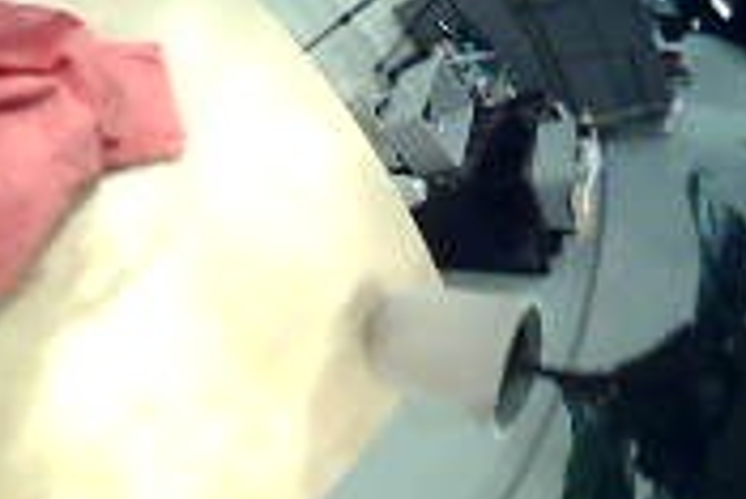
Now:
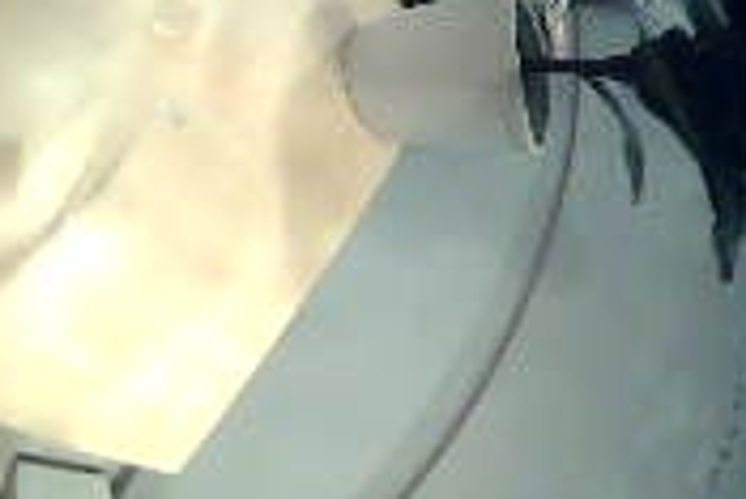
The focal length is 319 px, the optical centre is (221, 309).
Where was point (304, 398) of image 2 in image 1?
out of view
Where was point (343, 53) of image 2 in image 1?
[371, 324]
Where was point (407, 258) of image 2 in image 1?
[417, 436]
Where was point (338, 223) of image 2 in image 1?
[346, 455]
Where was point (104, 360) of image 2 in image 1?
out of view
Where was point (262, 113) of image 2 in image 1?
[296, 390]
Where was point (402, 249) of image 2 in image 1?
[415, 427]
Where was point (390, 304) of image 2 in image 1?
[396, 479]
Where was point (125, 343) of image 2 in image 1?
out of view
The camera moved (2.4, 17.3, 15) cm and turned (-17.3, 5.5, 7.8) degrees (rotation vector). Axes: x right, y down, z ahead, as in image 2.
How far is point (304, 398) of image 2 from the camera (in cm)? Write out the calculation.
In image 1: out of view, so can't triangulate
Depth ≈ 83.2 cm
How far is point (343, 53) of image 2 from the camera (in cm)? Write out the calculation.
In image 1: (371, 324)
Lens distortion: too large to triangulate
Depth ≈ 31.4 cm
